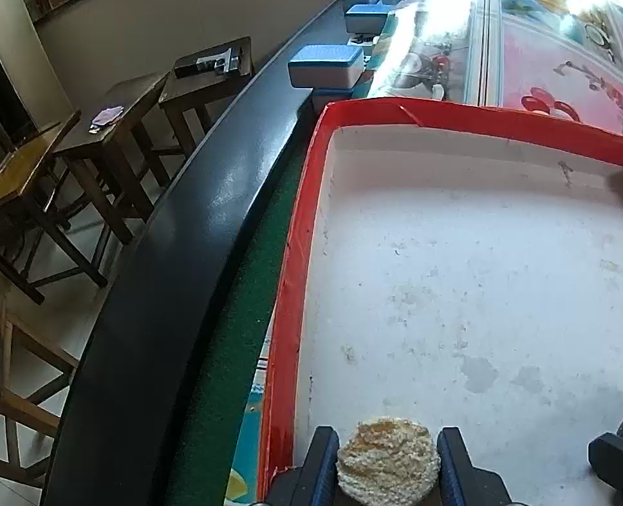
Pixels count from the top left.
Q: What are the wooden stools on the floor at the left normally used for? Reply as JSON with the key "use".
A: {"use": "sitting on"}
Q: What's the additional depth of the surface at (183, 488) compared with the surface at (499, 498)? Say it as you would aloud.
A: fifty-five millimetres
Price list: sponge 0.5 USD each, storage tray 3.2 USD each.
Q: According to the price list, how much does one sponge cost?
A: 0.5 USD
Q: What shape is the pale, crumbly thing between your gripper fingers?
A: Roughly round
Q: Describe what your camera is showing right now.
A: My gripper's two dark fingers are around a crumbly, pale lump at the near edge of a shallow white tray with a red rim, which sits on a table with a black edge, and wooden furniture stands on the floor to the left.
Q: Check whether the surface at (183, 31) lies at a greater depth than the red-rimmed tray at (495, 116).
A: yep
